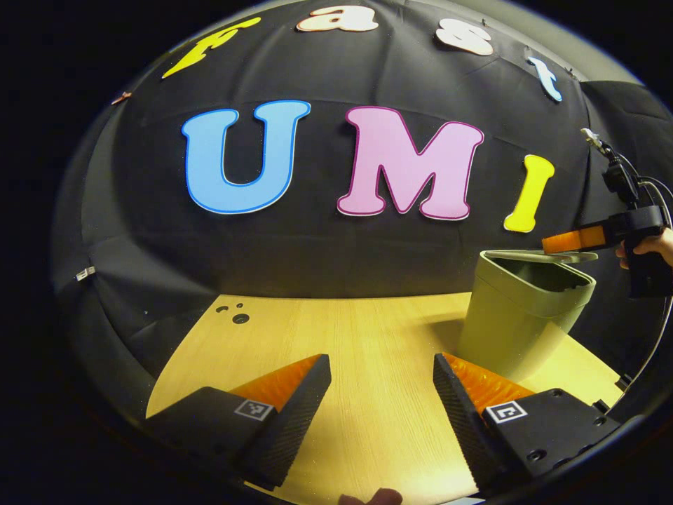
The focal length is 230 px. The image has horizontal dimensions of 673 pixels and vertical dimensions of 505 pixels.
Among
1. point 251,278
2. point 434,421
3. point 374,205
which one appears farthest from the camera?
point 251,278

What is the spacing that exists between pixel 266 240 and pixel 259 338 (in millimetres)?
289

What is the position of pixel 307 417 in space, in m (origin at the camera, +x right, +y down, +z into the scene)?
(-0.023, 0.103, 0.093)

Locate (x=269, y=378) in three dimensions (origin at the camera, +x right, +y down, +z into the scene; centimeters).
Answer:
(-4.4, 8.3, 11.1)

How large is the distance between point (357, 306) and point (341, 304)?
0.05 metres

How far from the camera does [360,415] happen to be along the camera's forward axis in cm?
30.5

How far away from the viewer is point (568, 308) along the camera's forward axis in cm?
19.4

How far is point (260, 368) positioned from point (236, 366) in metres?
0.06

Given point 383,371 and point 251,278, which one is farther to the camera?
point 251,278

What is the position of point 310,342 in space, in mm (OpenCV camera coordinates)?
(-73, 253, 521)

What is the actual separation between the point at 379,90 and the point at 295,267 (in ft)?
1.82

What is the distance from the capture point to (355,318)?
2.023 feet

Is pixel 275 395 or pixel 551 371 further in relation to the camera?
pixel 551 371

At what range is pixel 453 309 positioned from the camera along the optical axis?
0.62m

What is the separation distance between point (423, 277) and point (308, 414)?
0.60m

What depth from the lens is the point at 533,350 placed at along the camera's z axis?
0.754 feet

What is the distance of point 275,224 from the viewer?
21.42 inches

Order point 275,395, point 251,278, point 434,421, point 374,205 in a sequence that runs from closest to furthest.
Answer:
1. point 275,395
2. point 434,421
3. point 374,205
4. point 251,278

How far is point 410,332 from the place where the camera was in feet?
1.75

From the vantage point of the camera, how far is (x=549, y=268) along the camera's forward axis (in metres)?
0.33

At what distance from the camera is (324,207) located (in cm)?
52.3

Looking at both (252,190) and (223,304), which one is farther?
(223,304)

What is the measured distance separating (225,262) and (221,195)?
9.36 inches
